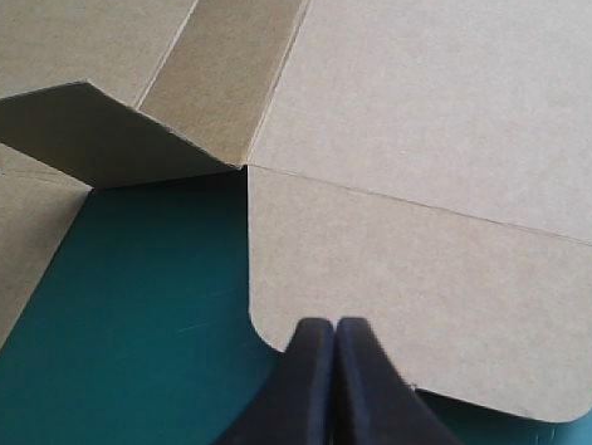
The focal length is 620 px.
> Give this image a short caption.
Unfolded cardboard on a dark green surface
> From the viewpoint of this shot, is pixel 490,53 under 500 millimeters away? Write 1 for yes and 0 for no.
1
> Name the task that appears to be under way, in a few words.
Folding or unfolding a cardboard box
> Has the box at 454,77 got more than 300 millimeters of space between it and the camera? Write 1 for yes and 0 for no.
1
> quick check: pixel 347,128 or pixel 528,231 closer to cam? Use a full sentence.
Of pixel 347,128 and pixel 528,231, the camera is closer to pixel 528,231.
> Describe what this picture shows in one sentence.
A brown cardboard box with its flaps opened out lies on a dark teal-green surface, with the dark fingers of a gripper at the bottom edge of the view.
